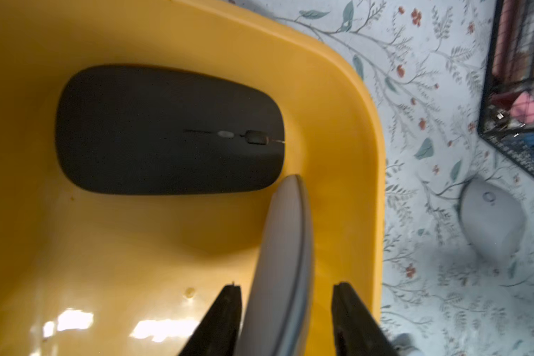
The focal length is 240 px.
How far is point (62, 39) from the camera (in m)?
0.084
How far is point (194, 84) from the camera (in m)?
0.116
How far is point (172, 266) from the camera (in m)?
0.128
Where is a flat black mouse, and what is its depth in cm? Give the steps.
Pixel: (165, 129)
Opposite edges: (168, 194), (172, 69)
Size in pixels = √((172 - 168)² + (194 - 69)²) = 125 px
Physical size ≈ 5.6 cm
Depth = focal length × physical size / size in pixels = 240 × 5.6 / 125 = 10.8 cm
